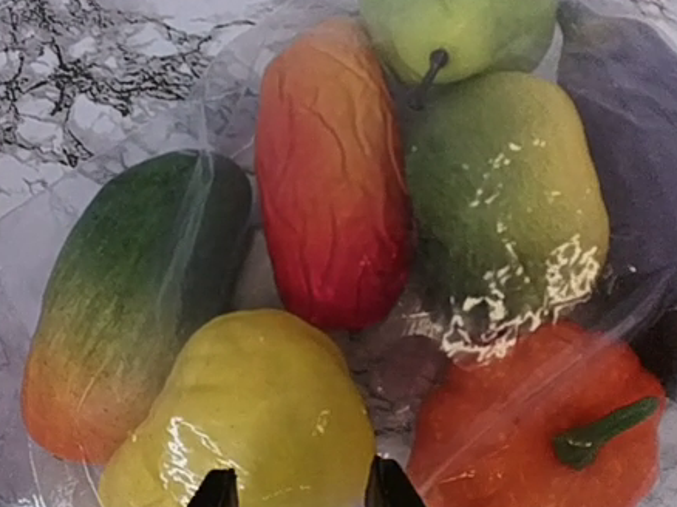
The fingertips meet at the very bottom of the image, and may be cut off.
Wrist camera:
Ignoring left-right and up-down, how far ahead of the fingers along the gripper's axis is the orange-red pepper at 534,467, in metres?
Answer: 0.018 metres
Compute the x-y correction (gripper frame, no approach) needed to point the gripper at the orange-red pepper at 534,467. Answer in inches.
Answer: right 2.5 inches and down 1.0 inches
